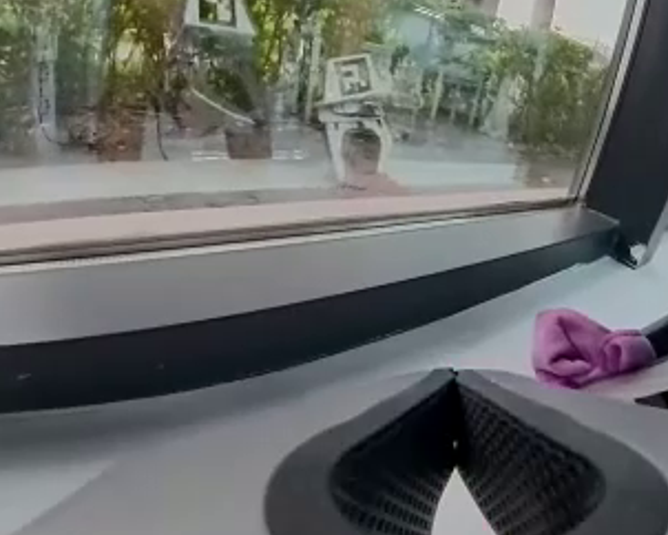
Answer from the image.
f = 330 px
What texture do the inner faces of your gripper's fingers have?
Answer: A ridged, grid-like texture
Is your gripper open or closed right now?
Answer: My gripper looks closed, with the tips of its fingers touching.
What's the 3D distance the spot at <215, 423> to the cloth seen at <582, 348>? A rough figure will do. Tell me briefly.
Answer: 23 cm or so.
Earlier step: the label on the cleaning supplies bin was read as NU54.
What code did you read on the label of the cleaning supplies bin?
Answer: The code on the cleaning supplies bin's label was NU54.
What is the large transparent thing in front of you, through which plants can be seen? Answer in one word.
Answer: Window
